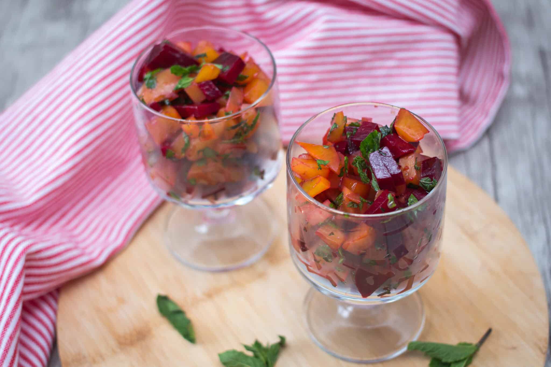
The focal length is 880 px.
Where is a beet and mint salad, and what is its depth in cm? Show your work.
Location: (367, 206)
Endpoints: (365, 296), (367, 118)
Span in the image = sqrt((367 - 365)^2 + (296 - 118)^2) = 178 px
Physical span ≈ 9.2 cm
Depth = focal length * physical span / span in the image = 880 * 9.2 / 178 = 45.5 cm
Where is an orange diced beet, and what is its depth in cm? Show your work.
Location: (324, 155)
Endpoints: (297, 141), (342, 166)
Span in the image = sqrt((342 - 297)^2 + (166 - 141)^2) = 51 px
Physical span ≈ 2.7 cm
Depth = focal length * physical span / span in the image = 880 * 2.7 / 51 = 46.6 cm
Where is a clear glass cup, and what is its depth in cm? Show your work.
Location: (374, 271)
Endpoints: (363, 104), (366, 362)
Span in the image = sqrt((366 - 363)^2 + (362 - 104)^2) = 258 px
Physical span ≈ 13.7 cm
Depth = focal length * physical span / span in the image = 880 * 13.7 / 258 = 46.7 cm
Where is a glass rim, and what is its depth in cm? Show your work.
Location: (353, 214)
Endpoints: (285, 160), (446, 171)
Span in the image = sqrt((446 - 285)^2 + (171 - 160)^2) = 161 px
Physical span ≈ 8.0 cm
Depth = focal length * physical span / span in the image = 880 * 8.0 / 161 = 43.7 cm
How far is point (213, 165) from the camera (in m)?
0.518
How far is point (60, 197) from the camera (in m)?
0.597
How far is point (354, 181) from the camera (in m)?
0.452
